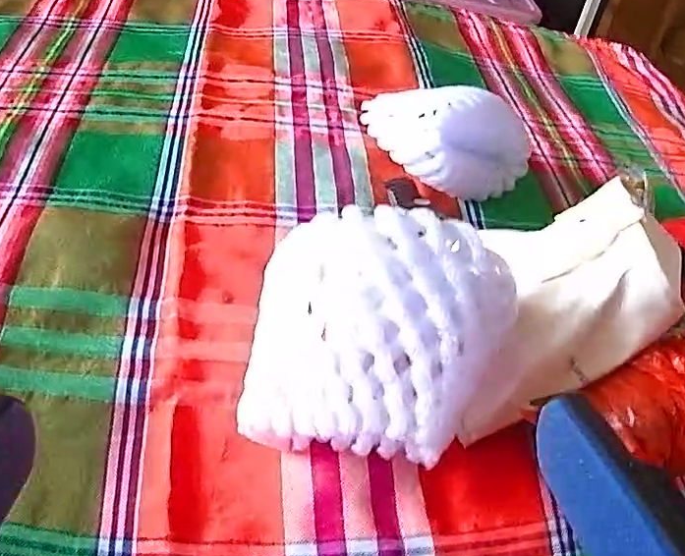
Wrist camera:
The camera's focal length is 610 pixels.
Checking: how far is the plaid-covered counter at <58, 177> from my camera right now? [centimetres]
23.1 centimetres.
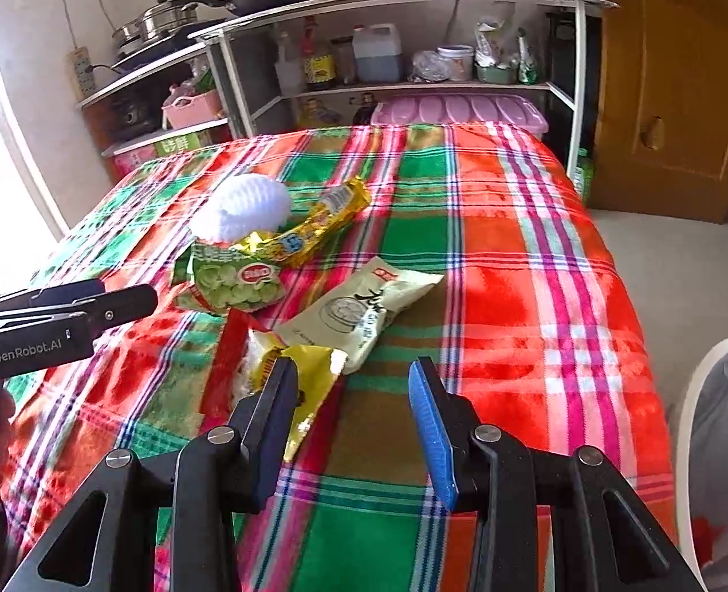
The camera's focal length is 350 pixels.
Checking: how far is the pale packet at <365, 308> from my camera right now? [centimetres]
18.4 centimetres.
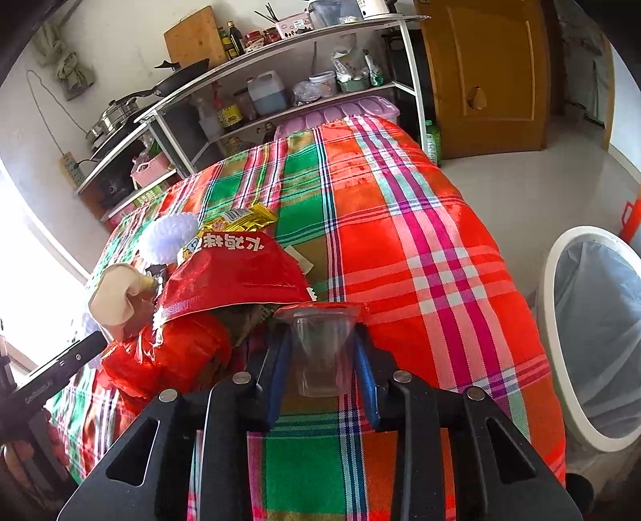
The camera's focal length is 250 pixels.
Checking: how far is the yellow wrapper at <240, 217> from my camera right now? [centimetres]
19.2 centimetres.
